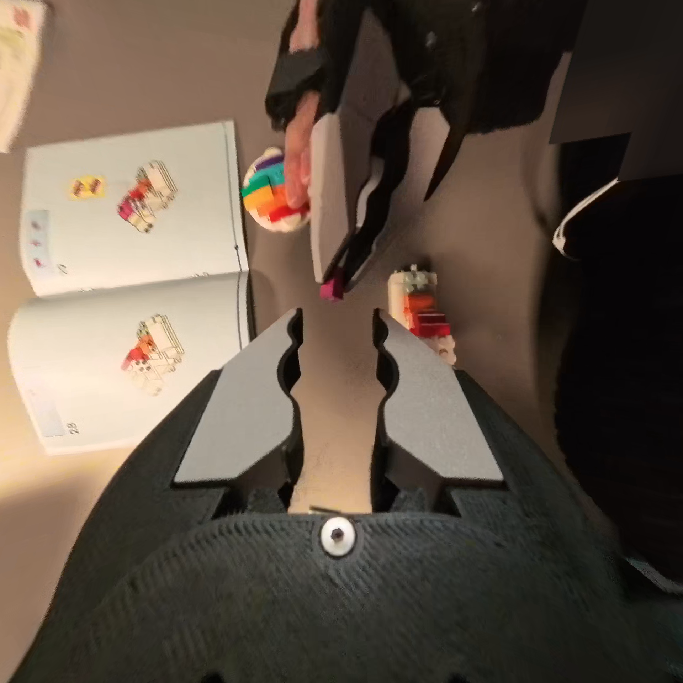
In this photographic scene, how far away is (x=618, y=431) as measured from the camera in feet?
0.48

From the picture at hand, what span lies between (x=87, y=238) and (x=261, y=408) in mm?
246

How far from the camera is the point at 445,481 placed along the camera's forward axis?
63mm

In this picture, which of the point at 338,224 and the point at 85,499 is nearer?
the point at 338,224

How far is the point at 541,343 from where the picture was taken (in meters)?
0.21

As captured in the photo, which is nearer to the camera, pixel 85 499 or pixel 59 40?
pixel 85 499

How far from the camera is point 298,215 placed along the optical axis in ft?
0.72

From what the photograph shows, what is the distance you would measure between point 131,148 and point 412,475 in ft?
1.02

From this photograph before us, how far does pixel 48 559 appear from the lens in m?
0.21

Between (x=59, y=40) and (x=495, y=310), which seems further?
(x=59, y=40)

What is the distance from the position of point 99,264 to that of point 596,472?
1.193 feet

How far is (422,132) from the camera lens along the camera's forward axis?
13.7 cm

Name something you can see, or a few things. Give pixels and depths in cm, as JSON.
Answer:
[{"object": "smooth paper booklet", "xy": [122, 281], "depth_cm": 22.5}, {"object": "glossy plastic brick model", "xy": [423, 314], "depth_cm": 16.8}]

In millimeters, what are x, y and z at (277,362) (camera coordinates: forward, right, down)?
(96, -21, 7)

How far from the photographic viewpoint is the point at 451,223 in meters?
0.22

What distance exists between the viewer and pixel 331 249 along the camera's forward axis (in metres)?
0.13

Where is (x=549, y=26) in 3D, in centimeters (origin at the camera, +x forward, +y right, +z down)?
(20.3, 14.7, -22.3)

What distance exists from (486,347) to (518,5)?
228mm
